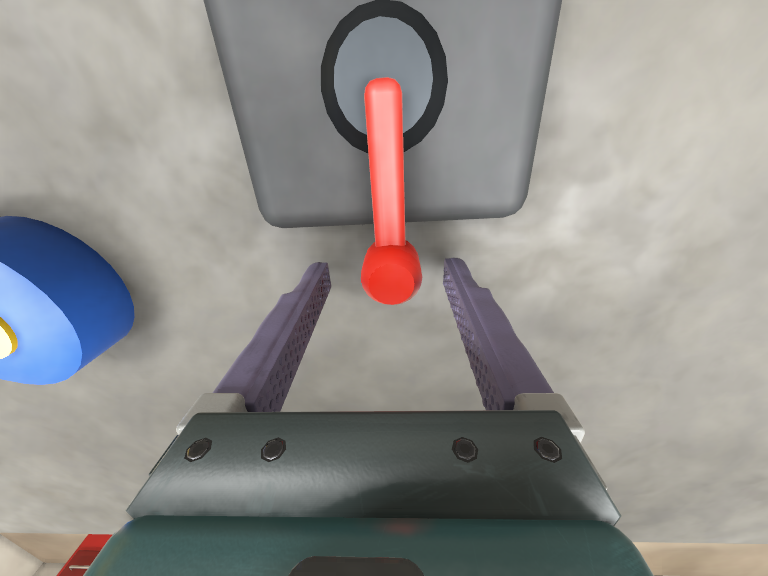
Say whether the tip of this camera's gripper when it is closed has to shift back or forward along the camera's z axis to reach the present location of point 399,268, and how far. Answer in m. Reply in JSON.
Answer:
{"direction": "back", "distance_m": 0.050}

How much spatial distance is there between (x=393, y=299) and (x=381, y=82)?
8.2 cm

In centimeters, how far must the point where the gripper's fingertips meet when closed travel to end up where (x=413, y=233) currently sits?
3.0

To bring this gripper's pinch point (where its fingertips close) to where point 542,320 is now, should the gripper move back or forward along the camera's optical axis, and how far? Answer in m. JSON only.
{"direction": "forward", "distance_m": 0.031}

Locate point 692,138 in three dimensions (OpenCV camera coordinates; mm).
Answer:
(158, -77, 144)

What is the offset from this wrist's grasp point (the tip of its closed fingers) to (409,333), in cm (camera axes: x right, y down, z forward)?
(1.8, 4.3, 4.0)

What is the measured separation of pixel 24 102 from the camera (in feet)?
0.478

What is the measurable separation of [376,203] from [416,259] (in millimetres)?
30

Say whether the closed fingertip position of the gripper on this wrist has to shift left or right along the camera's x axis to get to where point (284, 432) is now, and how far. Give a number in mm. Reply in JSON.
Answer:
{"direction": "left", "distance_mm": 22}

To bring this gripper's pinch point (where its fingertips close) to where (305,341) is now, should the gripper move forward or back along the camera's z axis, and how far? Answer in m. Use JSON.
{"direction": "back", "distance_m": 0.046}

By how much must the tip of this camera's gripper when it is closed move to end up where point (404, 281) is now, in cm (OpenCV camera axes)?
(0.8, 0.6, -4.7)

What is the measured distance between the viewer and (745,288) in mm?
182

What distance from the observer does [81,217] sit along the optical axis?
0.174 meters

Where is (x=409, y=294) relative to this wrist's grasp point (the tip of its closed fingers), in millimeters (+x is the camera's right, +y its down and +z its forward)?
(10, 12, -44)

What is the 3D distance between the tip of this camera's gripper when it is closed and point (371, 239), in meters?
0.024

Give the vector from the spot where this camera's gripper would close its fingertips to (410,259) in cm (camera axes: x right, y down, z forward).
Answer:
(1.0, -0.3, -4.7)

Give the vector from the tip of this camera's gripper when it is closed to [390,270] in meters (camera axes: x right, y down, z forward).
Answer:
(0.001, 0.002, -0.050)

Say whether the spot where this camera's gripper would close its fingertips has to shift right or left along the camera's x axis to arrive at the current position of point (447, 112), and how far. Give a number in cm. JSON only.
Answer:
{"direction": "right", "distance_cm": 2.6}

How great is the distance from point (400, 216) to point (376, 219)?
0.034 feet

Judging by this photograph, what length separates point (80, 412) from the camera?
26.5 centimetres
